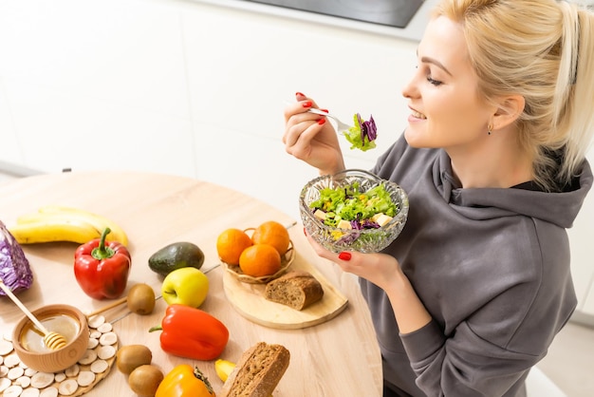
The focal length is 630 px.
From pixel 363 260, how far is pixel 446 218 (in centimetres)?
21

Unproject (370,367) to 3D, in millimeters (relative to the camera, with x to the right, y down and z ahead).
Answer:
(153, 351, 1320)

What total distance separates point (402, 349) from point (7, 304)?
0.93 metres

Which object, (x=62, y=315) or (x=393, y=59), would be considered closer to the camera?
(x=62, y=315)

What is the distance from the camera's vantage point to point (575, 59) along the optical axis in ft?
3.56

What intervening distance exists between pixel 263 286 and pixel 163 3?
1.50 meters

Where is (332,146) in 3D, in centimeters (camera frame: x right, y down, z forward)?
(9, -13, 153)

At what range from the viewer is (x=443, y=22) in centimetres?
117

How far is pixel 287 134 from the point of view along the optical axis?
1.43 metres

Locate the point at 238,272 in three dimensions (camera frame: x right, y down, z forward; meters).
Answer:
(-0.14, 0.17, 1.49)

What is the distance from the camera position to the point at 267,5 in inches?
94.0

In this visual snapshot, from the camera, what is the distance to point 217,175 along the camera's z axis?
9.60 ft

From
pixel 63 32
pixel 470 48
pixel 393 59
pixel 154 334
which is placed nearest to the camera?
pixel 470 48

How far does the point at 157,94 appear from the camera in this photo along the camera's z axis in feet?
9.07

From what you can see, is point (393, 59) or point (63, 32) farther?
point (63, 32)

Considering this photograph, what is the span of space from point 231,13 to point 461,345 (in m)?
1.63

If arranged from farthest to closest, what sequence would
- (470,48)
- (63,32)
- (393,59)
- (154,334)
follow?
(63,32)
(393,59)
(154,334)
(470,48)

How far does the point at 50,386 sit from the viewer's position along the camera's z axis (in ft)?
4.07

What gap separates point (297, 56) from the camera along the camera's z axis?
7.88 ft

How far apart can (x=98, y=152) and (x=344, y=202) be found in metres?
2.07

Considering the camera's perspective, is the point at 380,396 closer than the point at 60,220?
Yes

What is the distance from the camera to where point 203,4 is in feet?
8.04

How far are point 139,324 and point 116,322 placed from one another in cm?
5
